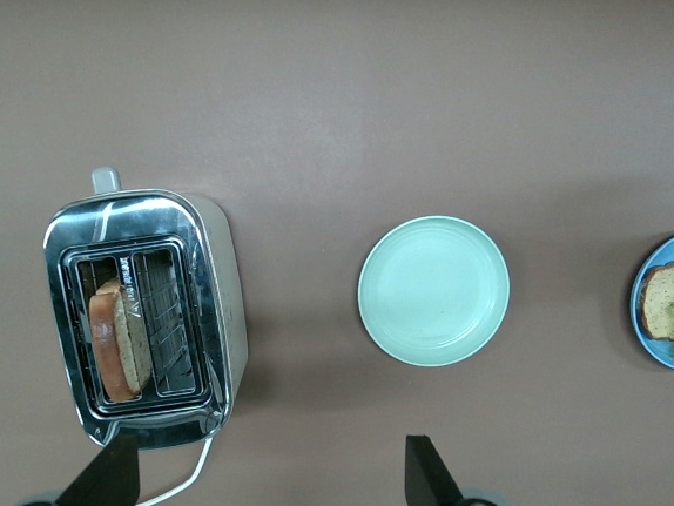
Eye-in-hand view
**how much left or right till im lined up with the toaster @ (x=216, y=292)
Report lengths in centimeters. Reply in plain English.**
Approximately 7.0 cm left.

**Along the tool's pointing axis, how far past the tip is the toaster @ (x=216, y=292)? Report lengths in centimeters. Reply in plain English.**
Around 26.3 cm forward.

**How big a vertical shift, in the gripper's own frame, aims the gripper at the toaster @ (x=216, y=292)? Report lengths in centimeters. Reply in plain English.**
Estimate: 2.2 cm up.

